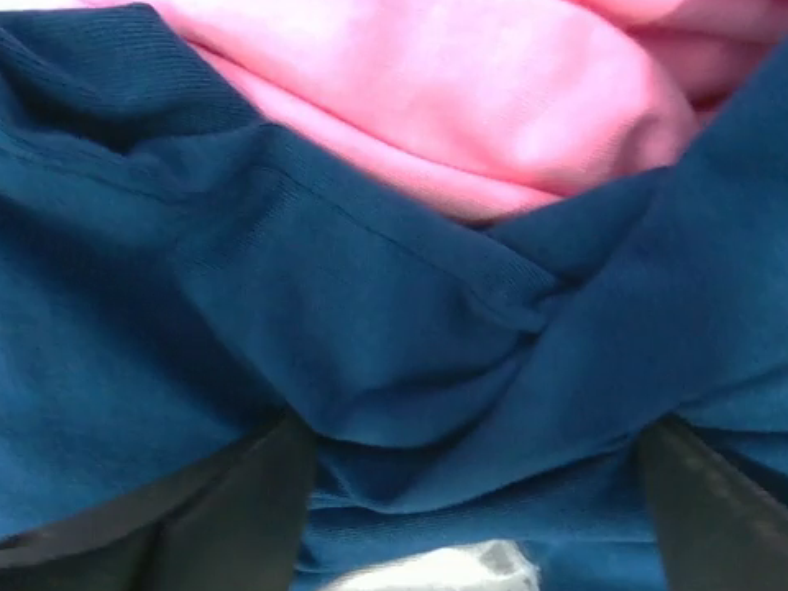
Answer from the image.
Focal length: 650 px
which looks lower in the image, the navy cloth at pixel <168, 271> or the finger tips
The finger tips are lower in the image.
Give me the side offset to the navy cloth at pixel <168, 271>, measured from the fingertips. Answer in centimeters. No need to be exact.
For the navy cloth at pixel <168, 271>: 5 centimetres left.
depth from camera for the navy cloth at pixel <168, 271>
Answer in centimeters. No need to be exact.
10 centimetres from the camera.
